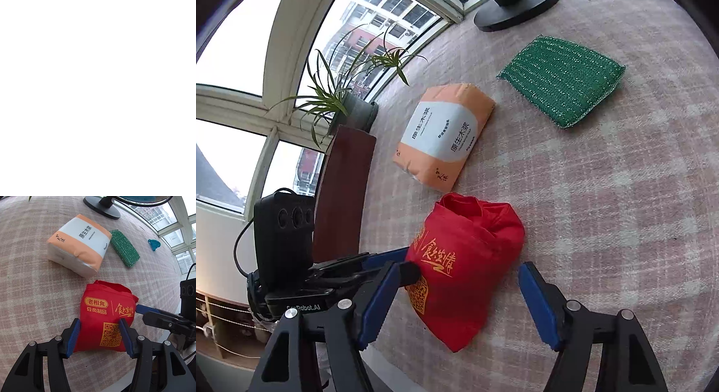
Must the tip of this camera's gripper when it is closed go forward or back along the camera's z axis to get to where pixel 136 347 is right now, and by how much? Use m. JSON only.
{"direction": "back", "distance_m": 0.065}

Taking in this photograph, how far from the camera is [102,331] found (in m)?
0.111

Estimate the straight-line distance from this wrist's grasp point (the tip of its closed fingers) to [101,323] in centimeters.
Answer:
1.8

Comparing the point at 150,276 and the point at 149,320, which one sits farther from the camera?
the point at 150,276

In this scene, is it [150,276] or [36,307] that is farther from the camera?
[150,276]

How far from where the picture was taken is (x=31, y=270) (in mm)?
113

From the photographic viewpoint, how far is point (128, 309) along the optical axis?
0.134 meters

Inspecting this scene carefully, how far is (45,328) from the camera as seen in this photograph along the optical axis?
11.2cm

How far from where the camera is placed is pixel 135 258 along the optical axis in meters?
0.237

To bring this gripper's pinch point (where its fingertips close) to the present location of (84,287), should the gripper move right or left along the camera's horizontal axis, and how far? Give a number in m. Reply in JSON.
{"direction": "left", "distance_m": 0.025}

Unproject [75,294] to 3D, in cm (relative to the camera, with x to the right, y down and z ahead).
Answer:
(-3.6, 0.1, 14.5)

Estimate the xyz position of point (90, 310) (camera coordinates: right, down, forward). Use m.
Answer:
(-0.010, 0.022, 0.119)

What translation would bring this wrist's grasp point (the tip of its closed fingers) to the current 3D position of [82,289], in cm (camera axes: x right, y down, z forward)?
(-2.8, -4.5, 2.4)

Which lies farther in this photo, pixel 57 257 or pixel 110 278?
pixel 110 278

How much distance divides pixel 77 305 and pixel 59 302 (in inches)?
1.14

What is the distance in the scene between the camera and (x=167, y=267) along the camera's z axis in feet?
1.669

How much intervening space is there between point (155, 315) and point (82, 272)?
4.71 inches

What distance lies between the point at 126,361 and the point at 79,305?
0.173m

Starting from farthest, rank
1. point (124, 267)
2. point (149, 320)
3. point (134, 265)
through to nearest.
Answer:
point (134, 265) → point (124, 267) → point (149, 320)

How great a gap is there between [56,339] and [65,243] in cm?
11.2

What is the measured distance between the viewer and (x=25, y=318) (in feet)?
0.322

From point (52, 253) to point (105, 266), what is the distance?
0.364ft

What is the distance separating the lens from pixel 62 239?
10.1 centimetres

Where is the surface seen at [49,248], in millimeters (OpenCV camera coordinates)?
(-66, -61, 103)

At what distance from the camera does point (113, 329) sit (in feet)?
0.376

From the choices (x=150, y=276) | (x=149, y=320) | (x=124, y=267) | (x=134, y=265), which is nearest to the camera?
(x=149, y=320)

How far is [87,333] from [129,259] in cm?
19.9
